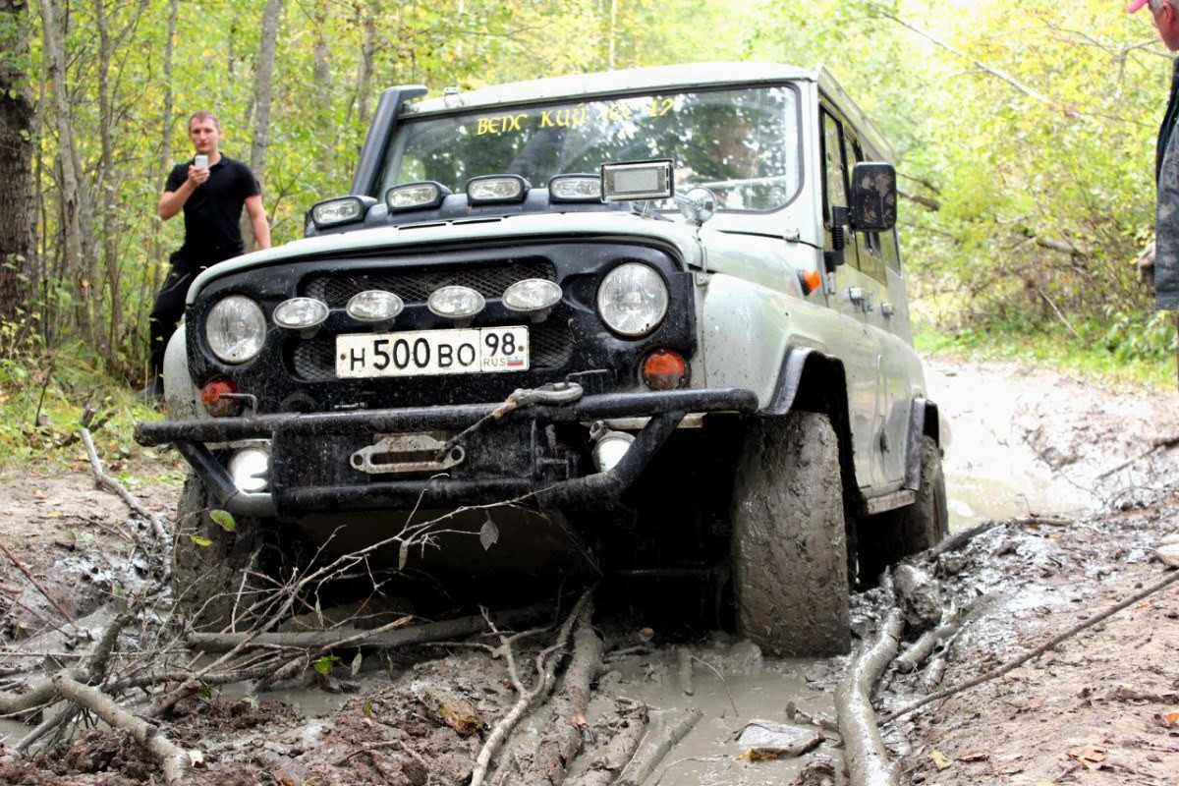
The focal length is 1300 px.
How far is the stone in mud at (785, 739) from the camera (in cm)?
307.8
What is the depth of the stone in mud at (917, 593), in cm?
450.0
